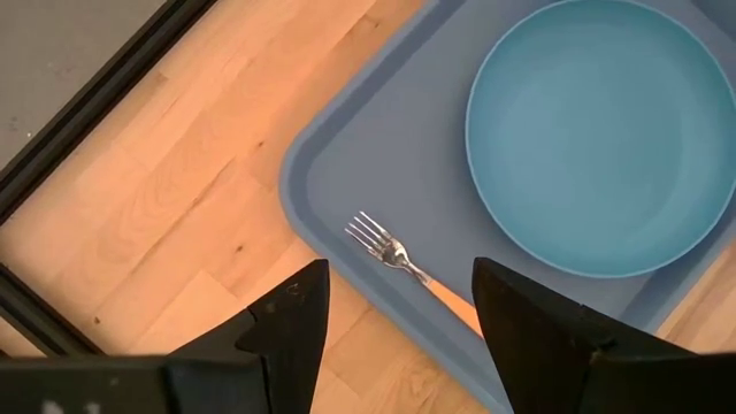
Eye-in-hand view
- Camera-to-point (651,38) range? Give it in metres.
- 0.35 meters
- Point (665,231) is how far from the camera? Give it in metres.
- 0.34 meters
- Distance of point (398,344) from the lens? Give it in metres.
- 0.34 meters
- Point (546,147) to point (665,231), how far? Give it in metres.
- 0.13 meters
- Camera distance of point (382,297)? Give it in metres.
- 0.33 meters
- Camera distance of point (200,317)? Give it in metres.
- 0.34 meters
